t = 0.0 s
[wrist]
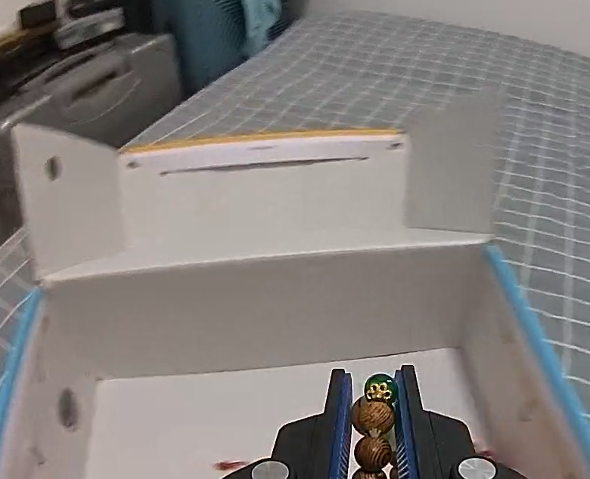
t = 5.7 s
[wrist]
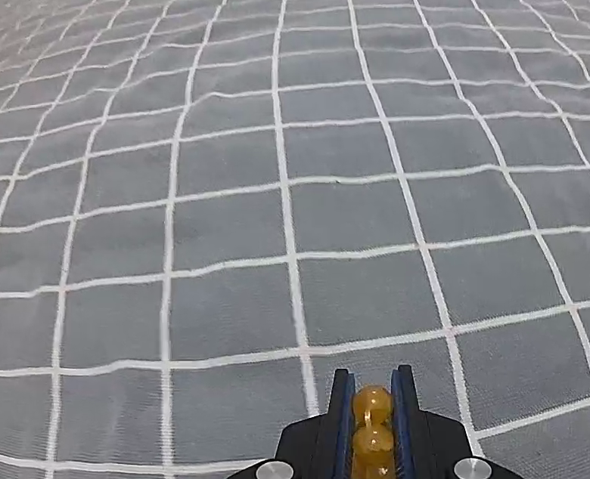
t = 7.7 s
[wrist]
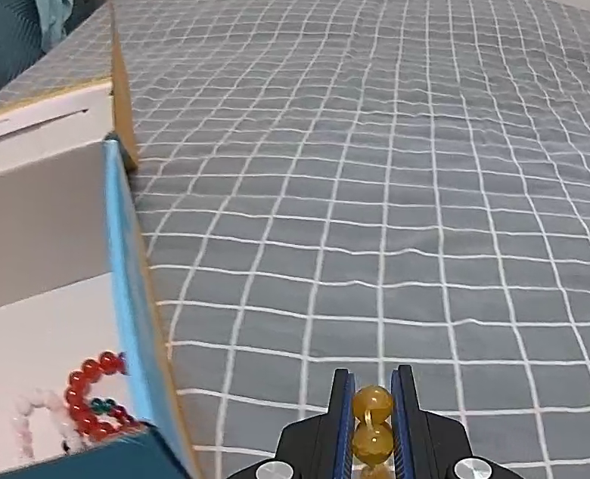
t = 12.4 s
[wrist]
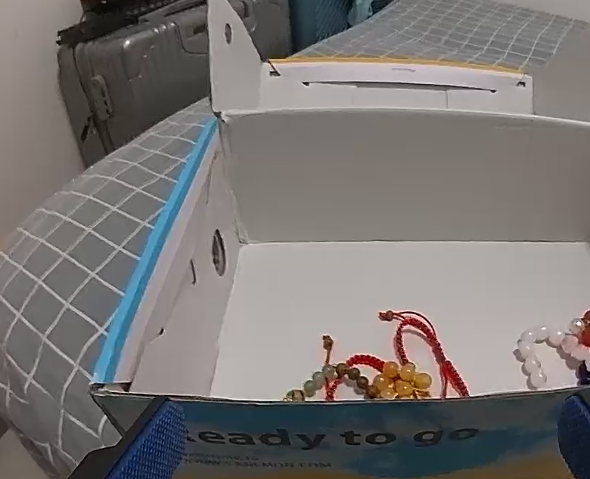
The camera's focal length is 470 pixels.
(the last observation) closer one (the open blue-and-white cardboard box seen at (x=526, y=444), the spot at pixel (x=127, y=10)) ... The open blue-and-white cardboard box seen at (x=526, y=444)
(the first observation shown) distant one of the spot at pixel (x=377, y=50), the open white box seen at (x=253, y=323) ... The spot at pixel (x=377, y=50)
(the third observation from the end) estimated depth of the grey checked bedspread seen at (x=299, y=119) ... 22 cm
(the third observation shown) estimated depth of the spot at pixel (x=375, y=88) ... 66 cm
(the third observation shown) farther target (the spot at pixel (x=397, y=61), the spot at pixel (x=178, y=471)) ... The spot at pixel (x=397, y=61)
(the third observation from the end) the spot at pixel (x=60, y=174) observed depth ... 22 cm
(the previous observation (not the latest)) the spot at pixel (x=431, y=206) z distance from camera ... 42 cm
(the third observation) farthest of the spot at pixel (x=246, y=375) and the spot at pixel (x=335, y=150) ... The spot at pixel (x=335, y=150)
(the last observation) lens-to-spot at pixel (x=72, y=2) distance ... 77 cm
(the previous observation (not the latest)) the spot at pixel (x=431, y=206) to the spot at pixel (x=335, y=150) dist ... 14 cm
